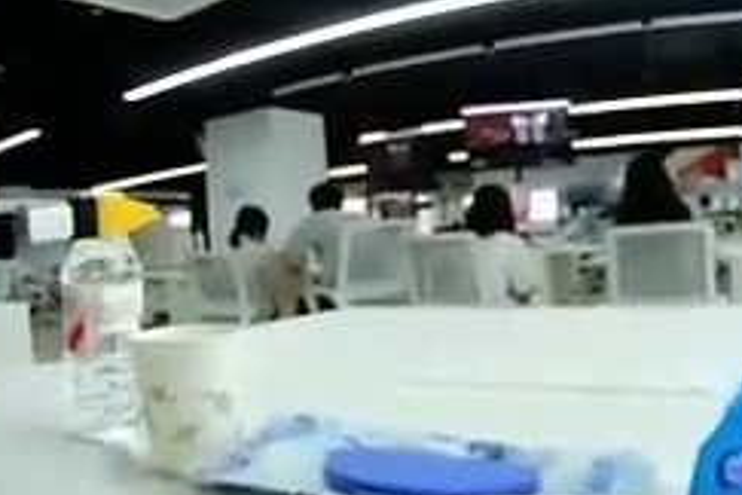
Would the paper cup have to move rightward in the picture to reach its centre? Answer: Yes.
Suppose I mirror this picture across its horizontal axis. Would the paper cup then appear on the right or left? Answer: Left.
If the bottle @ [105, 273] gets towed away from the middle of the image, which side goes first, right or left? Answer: Left.
